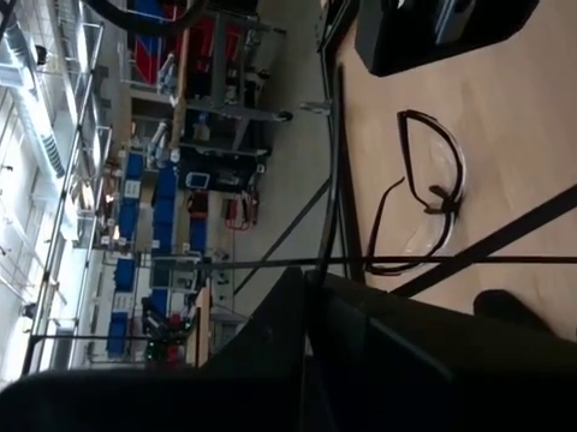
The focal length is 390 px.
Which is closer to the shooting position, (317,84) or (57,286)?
(317,84)

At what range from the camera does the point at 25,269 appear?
442.8cm

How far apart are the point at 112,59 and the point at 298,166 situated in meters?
3.054

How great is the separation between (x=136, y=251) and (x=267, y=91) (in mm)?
2317

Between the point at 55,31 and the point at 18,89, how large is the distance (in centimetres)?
78.3

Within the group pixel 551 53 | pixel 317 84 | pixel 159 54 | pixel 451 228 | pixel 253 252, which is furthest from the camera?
pixel 159 54

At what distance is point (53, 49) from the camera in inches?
168.45

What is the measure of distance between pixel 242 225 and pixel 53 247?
88.76 inches

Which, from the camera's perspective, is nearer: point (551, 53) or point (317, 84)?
point (551, 53)

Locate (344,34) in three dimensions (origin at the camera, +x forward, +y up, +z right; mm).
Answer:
(600, 279, 85)

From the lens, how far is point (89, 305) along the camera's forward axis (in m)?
4.375

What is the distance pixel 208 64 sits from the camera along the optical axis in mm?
4047

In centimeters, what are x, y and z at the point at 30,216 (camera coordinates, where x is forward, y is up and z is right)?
(452.9, -0.6, -310.3)

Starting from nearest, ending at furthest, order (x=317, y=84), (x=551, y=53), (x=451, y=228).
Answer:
(x=551, y=53)
(x=451, y=228)
(x=317, y=84)

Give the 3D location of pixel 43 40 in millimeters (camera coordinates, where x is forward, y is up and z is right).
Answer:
(4249, 1983, -2754)

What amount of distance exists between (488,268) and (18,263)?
521.2 cm

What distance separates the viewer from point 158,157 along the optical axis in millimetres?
4026

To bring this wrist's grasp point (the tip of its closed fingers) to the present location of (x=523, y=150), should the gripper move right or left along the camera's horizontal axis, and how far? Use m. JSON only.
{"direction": "right", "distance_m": 0.165}

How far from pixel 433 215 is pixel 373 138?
159mm

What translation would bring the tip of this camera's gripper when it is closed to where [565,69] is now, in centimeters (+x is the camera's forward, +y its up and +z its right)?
(15.4, 11.8, 17.8)

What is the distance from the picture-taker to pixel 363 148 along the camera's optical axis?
1.683 ft

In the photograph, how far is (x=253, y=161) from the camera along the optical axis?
410.9 cm

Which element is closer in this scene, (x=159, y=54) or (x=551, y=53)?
(x=551, y=53)

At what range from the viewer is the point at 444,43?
13.0 cm

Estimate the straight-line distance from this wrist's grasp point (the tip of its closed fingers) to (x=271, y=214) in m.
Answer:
3.665

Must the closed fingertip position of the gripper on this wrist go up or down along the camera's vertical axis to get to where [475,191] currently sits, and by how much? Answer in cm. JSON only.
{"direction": "up", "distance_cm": 4.1}

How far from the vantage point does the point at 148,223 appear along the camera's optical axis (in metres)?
4.387
